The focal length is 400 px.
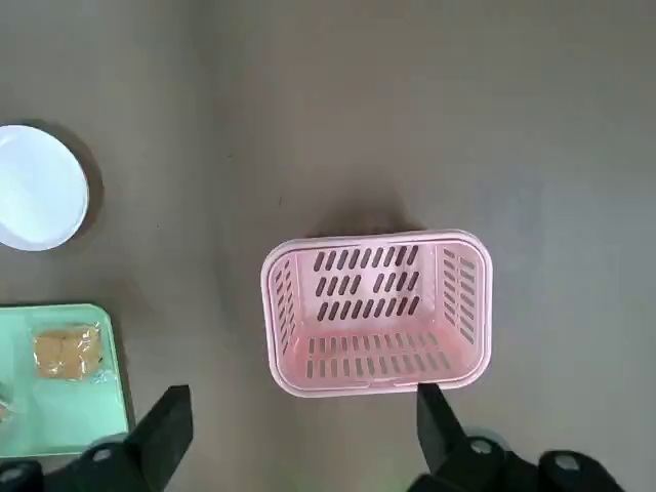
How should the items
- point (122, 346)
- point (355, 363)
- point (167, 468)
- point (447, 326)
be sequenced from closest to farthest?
point (167, 468) < point (355, 363) < point (447, 326) < point (122, 346)

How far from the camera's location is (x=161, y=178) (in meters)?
0.59

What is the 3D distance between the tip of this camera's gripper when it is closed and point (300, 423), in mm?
571

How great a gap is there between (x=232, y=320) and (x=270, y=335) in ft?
0.59

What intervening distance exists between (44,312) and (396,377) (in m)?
0.56

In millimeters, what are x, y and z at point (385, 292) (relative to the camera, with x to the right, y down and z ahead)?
(88, 70, 621)

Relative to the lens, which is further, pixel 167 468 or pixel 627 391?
pixel 627 391

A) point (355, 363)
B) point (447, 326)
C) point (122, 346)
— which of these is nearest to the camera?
point (355, 363)

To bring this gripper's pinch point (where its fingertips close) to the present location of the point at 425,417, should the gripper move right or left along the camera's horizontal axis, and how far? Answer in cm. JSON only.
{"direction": "right", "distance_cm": 4.0}

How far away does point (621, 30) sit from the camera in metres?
0.54

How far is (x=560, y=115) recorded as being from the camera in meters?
0.57

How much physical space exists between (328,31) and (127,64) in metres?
0.29

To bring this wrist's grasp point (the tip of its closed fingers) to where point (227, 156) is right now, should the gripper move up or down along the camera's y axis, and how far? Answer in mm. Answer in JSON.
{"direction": "up", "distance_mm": 189}

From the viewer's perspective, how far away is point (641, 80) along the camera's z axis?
55.7cm

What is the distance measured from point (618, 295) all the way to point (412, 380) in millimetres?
384

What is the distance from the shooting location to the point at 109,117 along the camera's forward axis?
1.887ft

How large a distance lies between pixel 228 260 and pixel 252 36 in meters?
0.33

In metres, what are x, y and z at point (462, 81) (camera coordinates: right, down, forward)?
(0.189, -0.236, 0.559)

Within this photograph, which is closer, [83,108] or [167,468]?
[167,468]

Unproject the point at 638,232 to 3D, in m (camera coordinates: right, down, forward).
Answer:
(0.470, -0.024, 0.600)

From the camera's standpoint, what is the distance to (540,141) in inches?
22.63

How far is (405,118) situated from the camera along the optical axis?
57.1 cm

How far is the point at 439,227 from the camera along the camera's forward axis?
602mm

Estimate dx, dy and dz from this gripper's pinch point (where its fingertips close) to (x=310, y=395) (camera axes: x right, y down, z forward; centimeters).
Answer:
(-1.5, 12.8, 33.6)

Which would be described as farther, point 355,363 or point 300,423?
point 300,423

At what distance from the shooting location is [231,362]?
650 mm

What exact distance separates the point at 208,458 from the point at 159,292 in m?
0.31
